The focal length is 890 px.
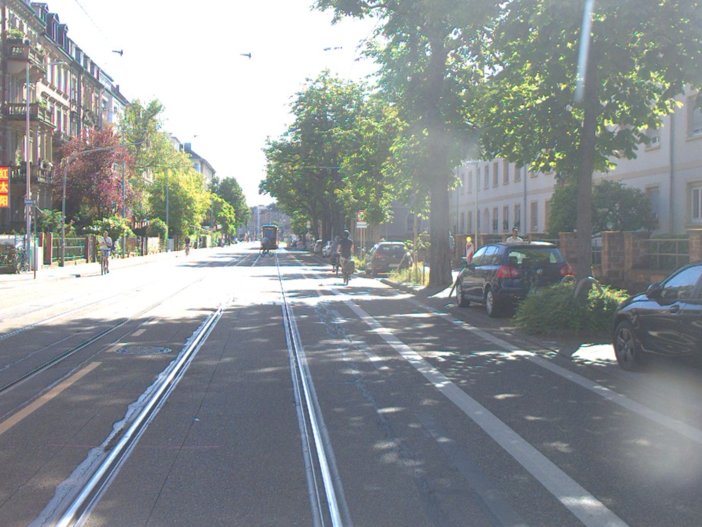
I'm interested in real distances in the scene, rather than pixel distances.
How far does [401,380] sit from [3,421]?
4.25 metres

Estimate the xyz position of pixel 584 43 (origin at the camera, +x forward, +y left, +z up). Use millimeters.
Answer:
(14913, -3881, 3481)

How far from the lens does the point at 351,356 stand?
37.3ft

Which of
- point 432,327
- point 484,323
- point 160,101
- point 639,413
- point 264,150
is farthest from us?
point 160,101

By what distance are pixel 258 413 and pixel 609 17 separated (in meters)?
9.08

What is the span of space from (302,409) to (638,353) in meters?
5.19

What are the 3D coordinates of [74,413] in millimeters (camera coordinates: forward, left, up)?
(7471, 2361, -1219)

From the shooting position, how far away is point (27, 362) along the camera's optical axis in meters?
10.5

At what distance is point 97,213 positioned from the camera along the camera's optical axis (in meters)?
69.0

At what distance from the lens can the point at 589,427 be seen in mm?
7627

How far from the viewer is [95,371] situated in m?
9.84

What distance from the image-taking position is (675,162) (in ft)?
113

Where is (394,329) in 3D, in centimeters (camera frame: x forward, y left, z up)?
(1524, -74, -108)

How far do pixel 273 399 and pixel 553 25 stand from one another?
9145 millimetres

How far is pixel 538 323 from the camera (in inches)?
610

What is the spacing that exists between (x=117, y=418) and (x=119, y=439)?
0.63 metres

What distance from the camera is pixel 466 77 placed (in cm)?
2490

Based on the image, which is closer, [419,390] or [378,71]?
[419,390]

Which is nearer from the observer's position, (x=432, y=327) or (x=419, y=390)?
(x=419, y=390)

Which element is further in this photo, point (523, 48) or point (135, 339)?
point (523, 48)

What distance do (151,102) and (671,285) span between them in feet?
235

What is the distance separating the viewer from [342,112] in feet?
215

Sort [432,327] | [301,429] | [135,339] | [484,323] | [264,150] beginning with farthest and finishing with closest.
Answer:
[264,150] > [484,323] > [432,327] > [135,339] > [301,429]
